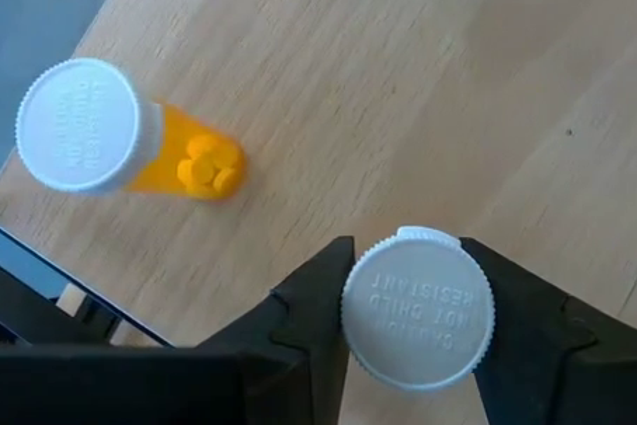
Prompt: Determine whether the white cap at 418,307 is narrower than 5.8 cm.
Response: yes

